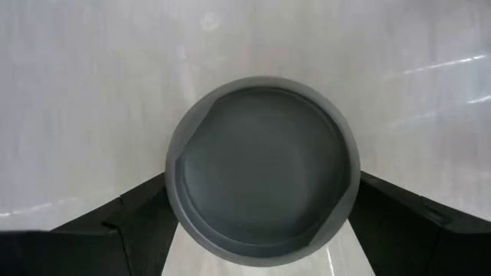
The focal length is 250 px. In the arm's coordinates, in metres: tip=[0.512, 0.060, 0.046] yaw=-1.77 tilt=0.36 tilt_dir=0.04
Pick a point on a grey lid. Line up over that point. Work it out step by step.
Grey lid: pixel (263, 169)
Where the gripper would land: (267, 180)
Offset right in the picture ≈ -0.001 m
Offset up in the picture ≈ 0.007 m
Picture right, in the arm's axes = (cos(yaw), sin(yaw)) = (cos(-1.77), sin(-1.77)) = (-0.198, -0.980)
Picture up, in the arm's axes = (-sin(yaw), cos(yaw)) = (0.980, -0.198)
Move = offset right * picture right + offset up * picture up = -0.001 * (-0.198, -0.980) + 0.007 * (0.980, -0.198) = (0.007, 0.000) m
Target = tip + move = (0.512, 0.060) + (0.007, 0.000) = (0.519, 0.060) m
Distance to move = sqrt(0.007^2 + 0.000^2) = 0.007 m
Lined up to begin with (within 0.02 m)? 0.007 < 0.02, so yes
